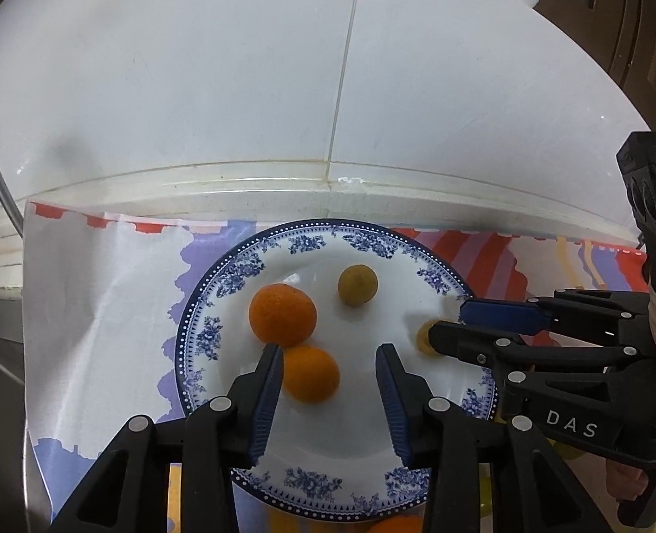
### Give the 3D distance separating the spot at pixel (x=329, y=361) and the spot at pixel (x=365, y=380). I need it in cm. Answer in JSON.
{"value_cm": 3.4}

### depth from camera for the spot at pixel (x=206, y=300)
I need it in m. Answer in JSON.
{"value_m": 0.177}

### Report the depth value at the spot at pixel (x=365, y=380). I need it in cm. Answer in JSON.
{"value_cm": 16.6}

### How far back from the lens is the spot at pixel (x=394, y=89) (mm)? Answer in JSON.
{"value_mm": 173}

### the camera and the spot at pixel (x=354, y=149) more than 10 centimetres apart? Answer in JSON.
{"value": true}

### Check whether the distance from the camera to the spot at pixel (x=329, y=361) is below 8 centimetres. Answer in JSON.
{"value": false}

